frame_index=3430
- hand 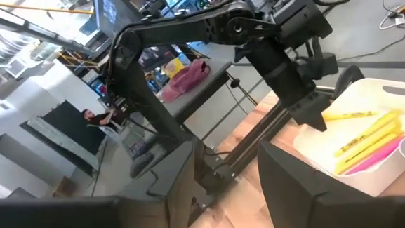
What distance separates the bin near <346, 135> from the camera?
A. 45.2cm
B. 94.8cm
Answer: A
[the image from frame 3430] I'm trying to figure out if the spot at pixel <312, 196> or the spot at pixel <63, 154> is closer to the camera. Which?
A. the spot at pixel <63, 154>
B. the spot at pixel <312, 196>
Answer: B
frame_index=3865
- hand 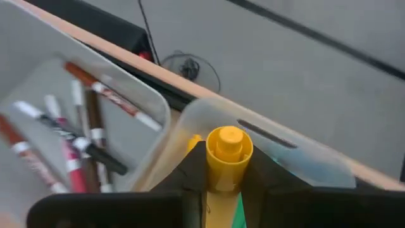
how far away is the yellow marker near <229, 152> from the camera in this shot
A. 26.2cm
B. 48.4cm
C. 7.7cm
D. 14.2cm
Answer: C
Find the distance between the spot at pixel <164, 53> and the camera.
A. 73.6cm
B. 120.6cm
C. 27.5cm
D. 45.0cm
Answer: B
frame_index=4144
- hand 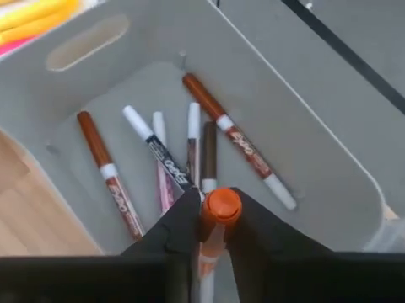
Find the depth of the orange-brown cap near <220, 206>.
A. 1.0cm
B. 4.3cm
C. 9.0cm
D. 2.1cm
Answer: C
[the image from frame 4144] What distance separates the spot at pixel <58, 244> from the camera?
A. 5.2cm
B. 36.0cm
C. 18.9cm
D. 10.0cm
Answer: C
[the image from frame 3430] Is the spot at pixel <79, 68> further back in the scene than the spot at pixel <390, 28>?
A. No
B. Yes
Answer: B
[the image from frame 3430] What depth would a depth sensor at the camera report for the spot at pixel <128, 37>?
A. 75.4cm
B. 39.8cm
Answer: B
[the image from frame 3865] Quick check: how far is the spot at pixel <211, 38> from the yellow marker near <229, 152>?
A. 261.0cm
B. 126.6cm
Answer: B
